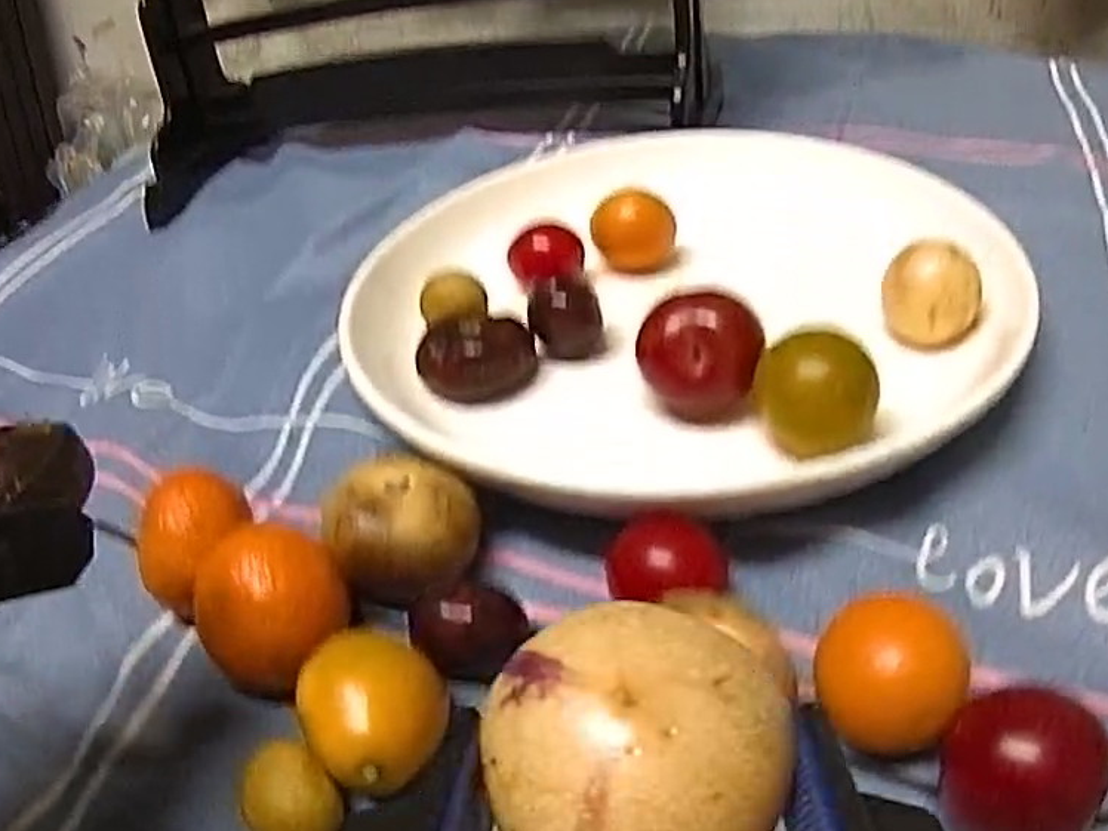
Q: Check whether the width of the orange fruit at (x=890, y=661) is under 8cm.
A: yes
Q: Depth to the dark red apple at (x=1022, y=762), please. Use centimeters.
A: Depth: 16.9cm.
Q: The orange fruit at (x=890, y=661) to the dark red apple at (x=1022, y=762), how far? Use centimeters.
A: Straight line: 3.9cm.
